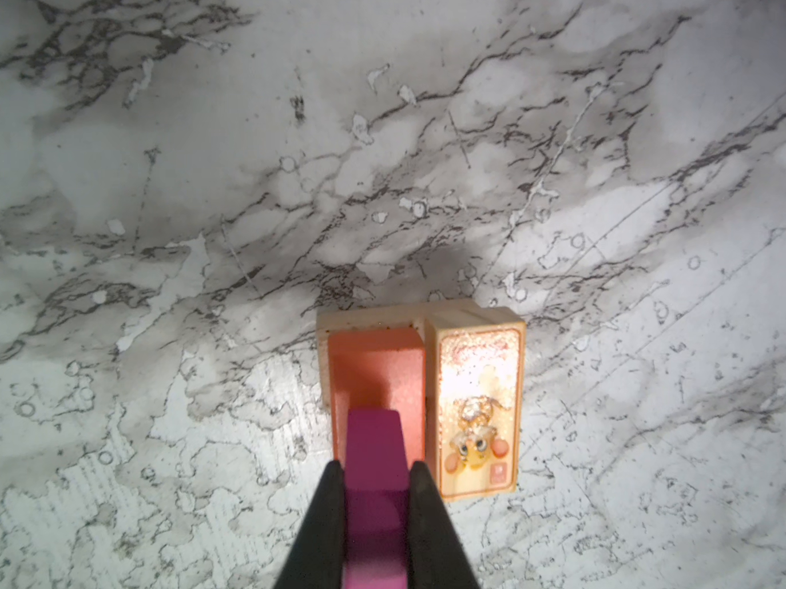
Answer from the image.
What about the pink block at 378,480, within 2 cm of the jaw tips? yes
